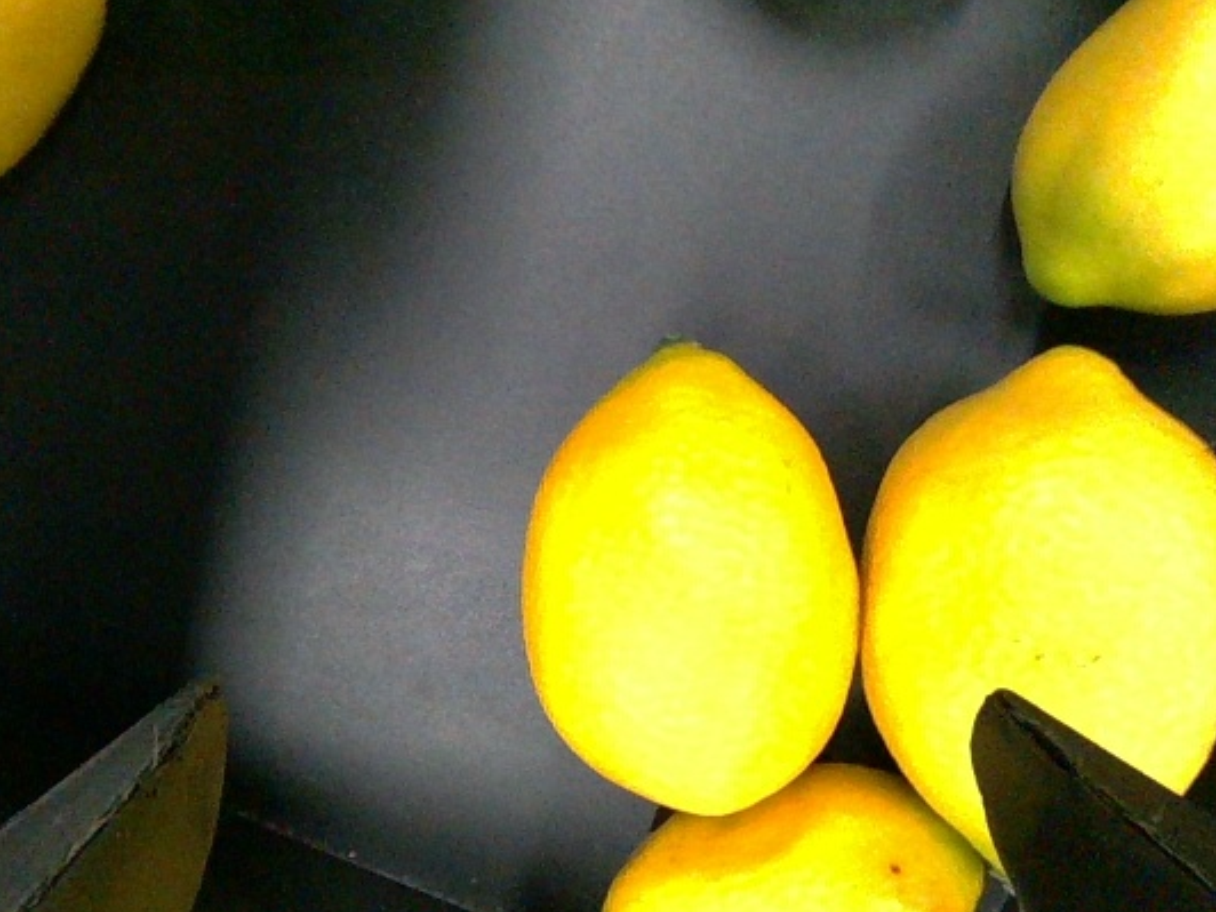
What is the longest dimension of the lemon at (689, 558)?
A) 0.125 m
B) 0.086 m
B
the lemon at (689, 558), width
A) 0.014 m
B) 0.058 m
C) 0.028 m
B
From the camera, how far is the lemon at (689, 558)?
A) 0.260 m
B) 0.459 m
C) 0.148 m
C
